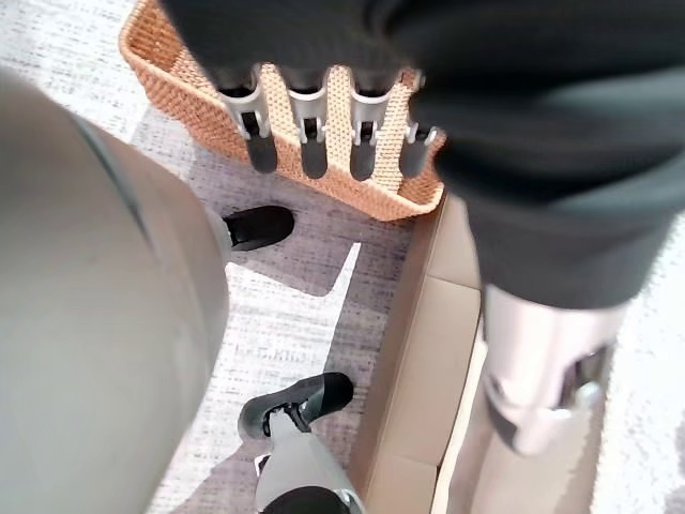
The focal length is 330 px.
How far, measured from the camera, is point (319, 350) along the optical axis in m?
0.670

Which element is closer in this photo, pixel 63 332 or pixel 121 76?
pixel 63 332

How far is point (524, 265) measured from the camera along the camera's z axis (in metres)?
0.079

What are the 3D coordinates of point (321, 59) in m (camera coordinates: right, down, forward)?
(-0.006, -0.045, 0.070)

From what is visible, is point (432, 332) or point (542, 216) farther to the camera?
point (432, 332)

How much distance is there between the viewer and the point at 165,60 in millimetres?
453

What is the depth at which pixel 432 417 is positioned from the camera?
43.6 centimetres

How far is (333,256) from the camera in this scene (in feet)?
2.229

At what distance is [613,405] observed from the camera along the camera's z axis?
0.990 ft

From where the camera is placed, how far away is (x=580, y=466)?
0.309 m

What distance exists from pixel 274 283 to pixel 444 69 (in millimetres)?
620

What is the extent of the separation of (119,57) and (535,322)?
793 millimetres

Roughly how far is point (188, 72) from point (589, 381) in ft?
1.932

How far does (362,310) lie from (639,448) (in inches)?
18.47

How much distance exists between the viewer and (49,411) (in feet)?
0.434

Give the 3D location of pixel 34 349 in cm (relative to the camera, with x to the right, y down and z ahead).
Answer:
(-12.0, 2.8, 12.7)

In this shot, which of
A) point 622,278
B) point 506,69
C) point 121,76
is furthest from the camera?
point 121,76

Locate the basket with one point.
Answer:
(177,92)
